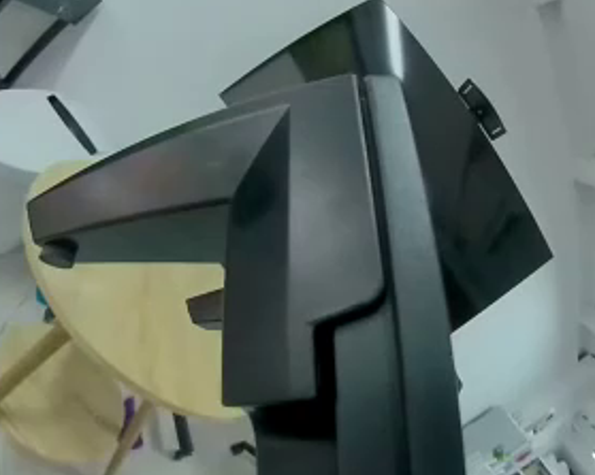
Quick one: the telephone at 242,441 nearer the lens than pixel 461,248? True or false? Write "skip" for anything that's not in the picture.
skip

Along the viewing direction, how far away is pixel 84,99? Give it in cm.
118.5 cm

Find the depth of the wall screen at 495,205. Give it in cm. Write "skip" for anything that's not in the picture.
101.2 cm

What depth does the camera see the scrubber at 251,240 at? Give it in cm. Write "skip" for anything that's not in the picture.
skip

